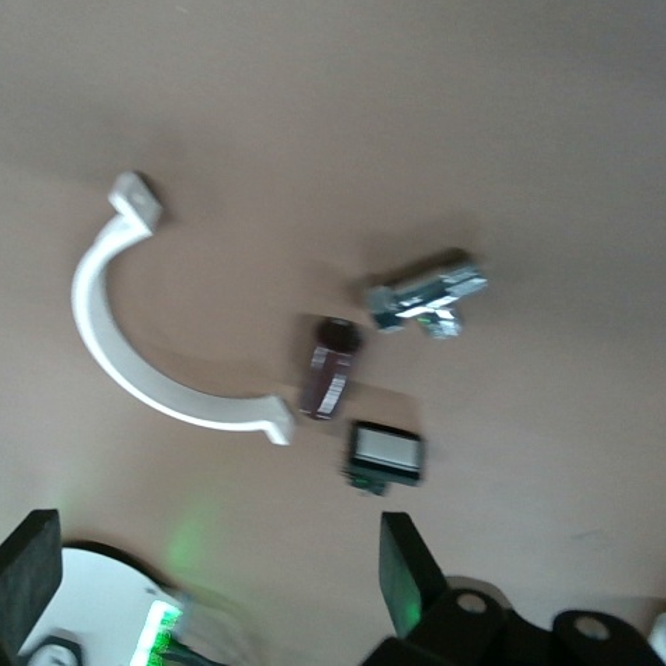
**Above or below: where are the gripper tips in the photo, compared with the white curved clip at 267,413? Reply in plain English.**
In the photo, the gripper tips are below the white curved clip at 267,413.

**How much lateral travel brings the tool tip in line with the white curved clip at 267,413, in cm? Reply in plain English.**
The arm's lateral step to align the jaws with the white curved clip at 267,413 is 2 centimeters right.

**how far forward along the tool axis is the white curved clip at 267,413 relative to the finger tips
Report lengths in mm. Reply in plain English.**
Along the tool axis, the white curved clip at 267,413 sits beyond the tool tip by 201 millimeters.

